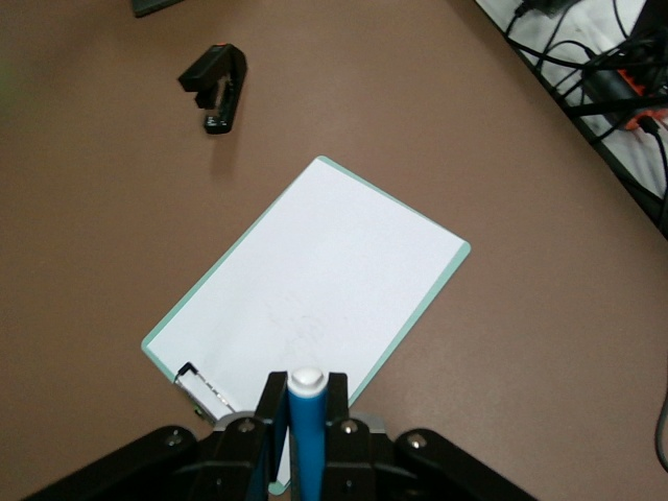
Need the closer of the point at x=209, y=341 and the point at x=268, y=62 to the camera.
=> point at x=209, y=341
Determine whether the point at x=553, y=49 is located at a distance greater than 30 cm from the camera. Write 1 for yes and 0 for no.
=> 1
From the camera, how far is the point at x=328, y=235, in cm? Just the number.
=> 46.1
